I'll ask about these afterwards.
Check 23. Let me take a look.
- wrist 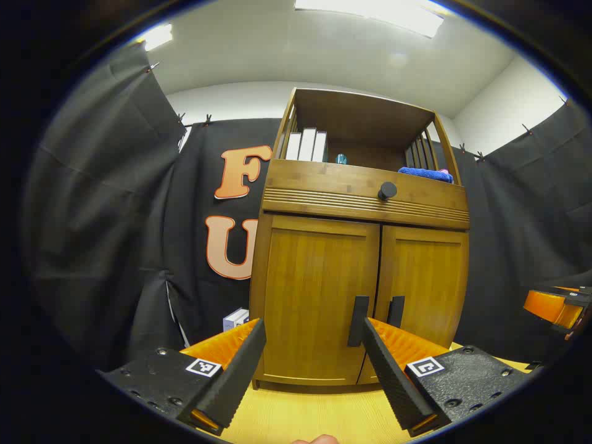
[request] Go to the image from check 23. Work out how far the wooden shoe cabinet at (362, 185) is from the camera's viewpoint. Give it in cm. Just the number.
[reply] 43.8
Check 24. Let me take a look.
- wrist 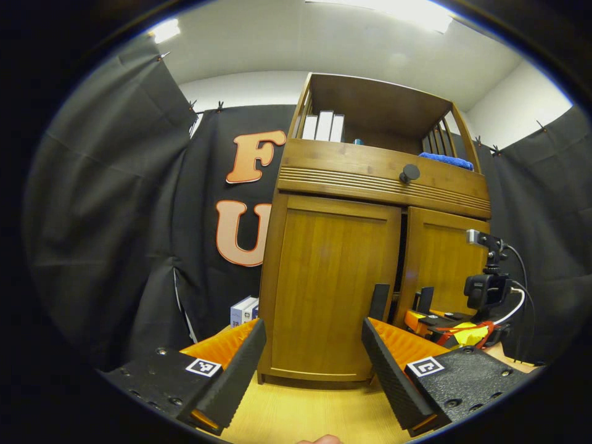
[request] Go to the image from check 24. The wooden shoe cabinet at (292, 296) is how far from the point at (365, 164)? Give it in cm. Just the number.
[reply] 35.5
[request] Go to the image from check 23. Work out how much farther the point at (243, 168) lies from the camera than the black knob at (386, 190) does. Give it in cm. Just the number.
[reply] 51.5
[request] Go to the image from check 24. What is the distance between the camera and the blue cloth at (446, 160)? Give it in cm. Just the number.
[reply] 39.8
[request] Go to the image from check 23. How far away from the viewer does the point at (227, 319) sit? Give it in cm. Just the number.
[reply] 51.6
